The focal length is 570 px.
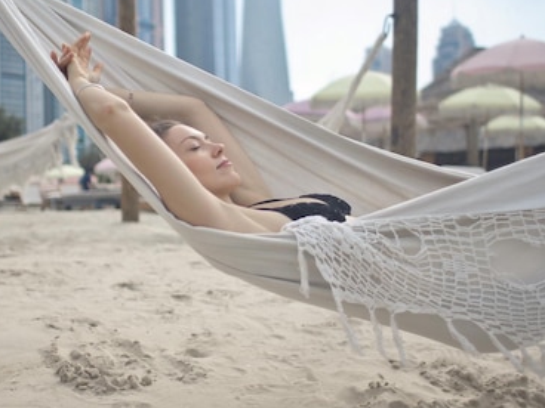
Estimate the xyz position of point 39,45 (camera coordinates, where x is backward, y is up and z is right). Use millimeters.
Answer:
(-1670, 489, -716)

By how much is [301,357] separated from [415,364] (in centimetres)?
33

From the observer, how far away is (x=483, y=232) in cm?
113

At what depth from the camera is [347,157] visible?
6.02 ft

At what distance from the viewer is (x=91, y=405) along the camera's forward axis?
1.33m

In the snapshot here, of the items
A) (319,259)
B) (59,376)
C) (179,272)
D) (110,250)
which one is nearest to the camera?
(319,259)

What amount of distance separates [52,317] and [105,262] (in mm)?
1235

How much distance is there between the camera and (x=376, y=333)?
3.54 ft

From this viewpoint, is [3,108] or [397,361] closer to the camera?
[397,361]

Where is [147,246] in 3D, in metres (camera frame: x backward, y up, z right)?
(-3.99, -0.30, -0.89)

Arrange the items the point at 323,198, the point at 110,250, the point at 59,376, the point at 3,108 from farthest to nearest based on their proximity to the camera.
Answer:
the point at 3,108, the point at 110,250, the point at 323,198, the point at 59,376

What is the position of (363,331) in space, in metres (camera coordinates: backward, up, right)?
(-2.05, -0.44, 0.31)

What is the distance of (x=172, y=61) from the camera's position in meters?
1.91

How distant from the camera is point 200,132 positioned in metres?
1.69

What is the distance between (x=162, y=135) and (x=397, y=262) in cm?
81

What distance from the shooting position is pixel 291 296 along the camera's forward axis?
1.23m

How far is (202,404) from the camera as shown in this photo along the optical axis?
4.57 feet

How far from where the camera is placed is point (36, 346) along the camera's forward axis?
1680mm

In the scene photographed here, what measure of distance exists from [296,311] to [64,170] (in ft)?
42.5

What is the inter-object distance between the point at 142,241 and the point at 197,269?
1245 mm

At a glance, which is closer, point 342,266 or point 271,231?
point 342,266

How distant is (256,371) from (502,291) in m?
0.76

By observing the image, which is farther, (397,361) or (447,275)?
(397,361)
